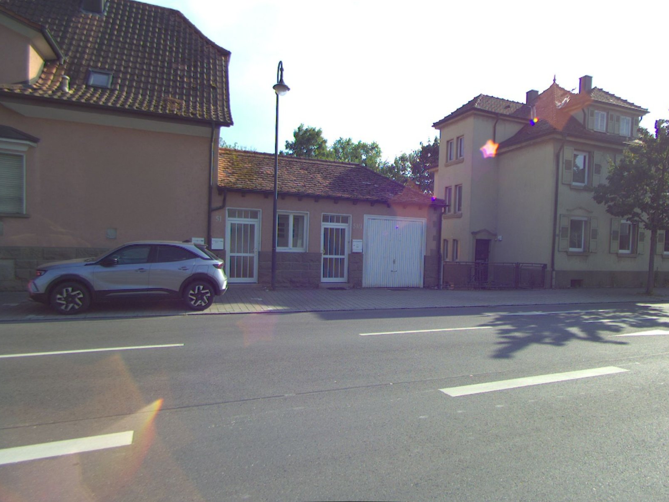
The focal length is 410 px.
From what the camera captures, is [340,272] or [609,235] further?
[609,235]

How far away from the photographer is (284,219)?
15.7m

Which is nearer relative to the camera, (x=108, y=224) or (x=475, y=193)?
(x=108, y=224)

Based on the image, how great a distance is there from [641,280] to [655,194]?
503cm

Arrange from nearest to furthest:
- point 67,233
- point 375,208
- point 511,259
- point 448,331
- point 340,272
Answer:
point 448,331 < point 67,233 < point 375,208 < point 340,272 < point 511,259

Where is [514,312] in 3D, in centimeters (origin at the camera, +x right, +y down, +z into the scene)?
(486, 158, 1083)

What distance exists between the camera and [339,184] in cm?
1515

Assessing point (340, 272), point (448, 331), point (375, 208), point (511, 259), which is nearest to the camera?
point (448, 331)

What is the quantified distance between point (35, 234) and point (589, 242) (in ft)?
69.3

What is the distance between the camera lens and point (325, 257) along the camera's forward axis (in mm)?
14462

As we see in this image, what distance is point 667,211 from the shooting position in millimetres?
16894

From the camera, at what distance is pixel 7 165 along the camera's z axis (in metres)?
11.5

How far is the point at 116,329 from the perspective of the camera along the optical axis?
770cm

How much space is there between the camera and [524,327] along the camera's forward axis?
8507 mm

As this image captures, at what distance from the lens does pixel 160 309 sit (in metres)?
9.82

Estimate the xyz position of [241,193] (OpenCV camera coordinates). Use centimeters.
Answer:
(-294, -176, 1334)

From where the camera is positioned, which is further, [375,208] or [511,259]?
[511,259]

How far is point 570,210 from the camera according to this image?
18069mm

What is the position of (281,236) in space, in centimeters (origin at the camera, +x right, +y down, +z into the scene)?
(-204, -55, 1602)

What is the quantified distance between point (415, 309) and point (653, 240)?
16866mm

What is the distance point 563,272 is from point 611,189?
3.98 metres

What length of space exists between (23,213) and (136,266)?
15.3 ft

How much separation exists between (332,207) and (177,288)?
6.29m
